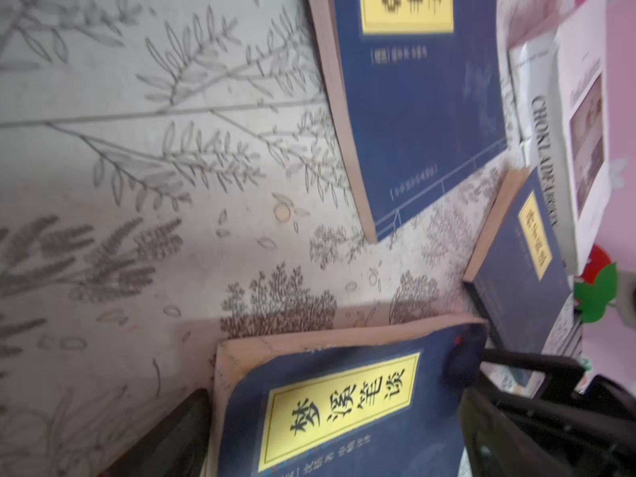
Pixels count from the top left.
**If this photo were printed on thin paper and viewed from the printed side, on which side would the white book near 558,60 be: right or left?
A) right B) left**
A

**Suppose wrapping paper unrolled sideways across the frame reached the central navy book near 409,60 first and the white book near 558,60 second. Which edge, left or right, did it start at?
A) left B) right**
A

**Which of the white book near 558,60 or the central navy book near 409,60 could a straight wire from the camera reach using the shorter length?
A) the white book B) the central navy book**
B

**If depth is the z coordinate along the optical axis, pointing away from the lens, is the depth of the central navy book near 409,60 higher than that of the white book near 558,60?
A) no B) yes**
A

